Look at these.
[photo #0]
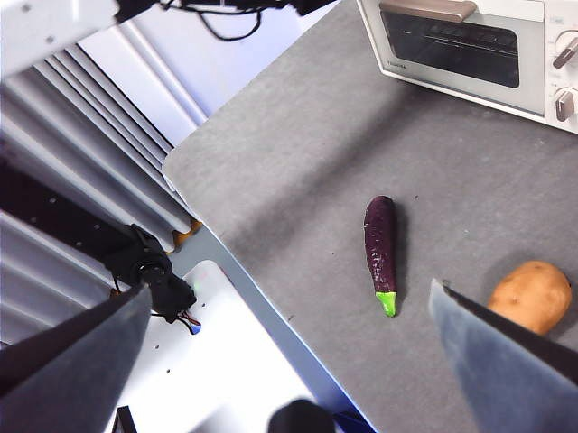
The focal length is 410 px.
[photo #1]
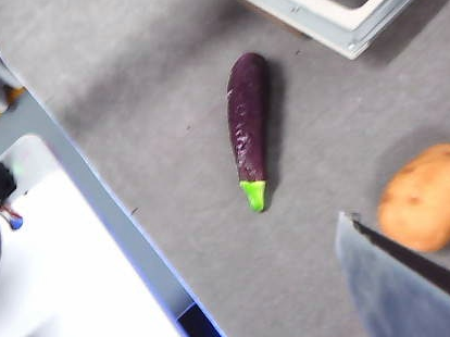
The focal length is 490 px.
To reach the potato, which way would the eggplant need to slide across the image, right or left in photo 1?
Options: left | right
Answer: right
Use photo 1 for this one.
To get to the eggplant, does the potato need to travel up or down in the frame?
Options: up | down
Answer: up
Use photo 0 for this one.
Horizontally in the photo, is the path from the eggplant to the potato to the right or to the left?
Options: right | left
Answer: right
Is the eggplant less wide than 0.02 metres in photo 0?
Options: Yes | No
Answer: No
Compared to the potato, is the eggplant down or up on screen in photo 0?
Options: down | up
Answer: up
